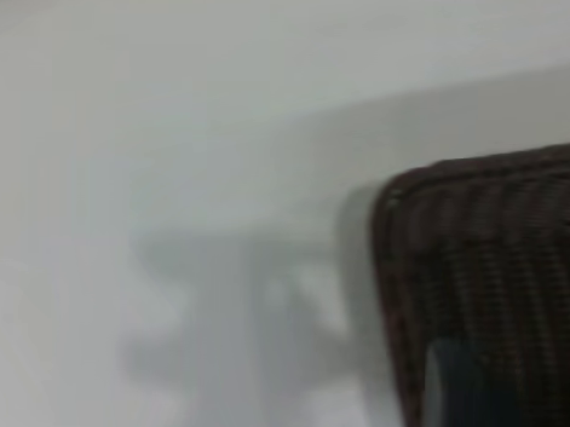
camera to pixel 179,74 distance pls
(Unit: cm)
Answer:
53.0
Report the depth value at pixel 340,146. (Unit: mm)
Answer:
527
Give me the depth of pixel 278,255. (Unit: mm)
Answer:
516
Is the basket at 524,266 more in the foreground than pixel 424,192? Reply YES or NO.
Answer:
NO
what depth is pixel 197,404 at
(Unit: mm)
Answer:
501
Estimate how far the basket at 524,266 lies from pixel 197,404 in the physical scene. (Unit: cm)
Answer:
24.0
